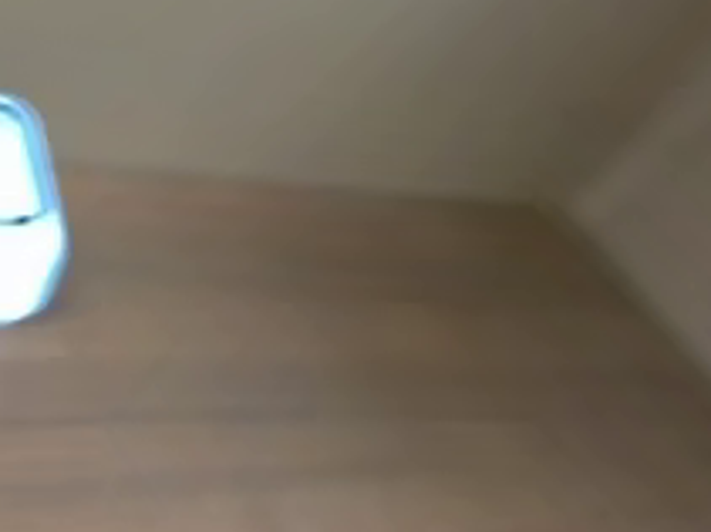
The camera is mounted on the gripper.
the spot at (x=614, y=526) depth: 0.827 meters
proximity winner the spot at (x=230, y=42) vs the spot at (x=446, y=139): the spot at (x=230, y=42)
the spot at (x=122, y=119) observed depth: 0.783 meters
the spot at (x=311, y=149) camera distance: 0.914 meters
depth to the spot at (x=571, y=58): 0.981 meters
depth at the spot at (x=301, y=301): 0.820 meters
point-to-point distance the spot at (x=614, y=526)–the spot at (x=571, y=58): 0.389 meters
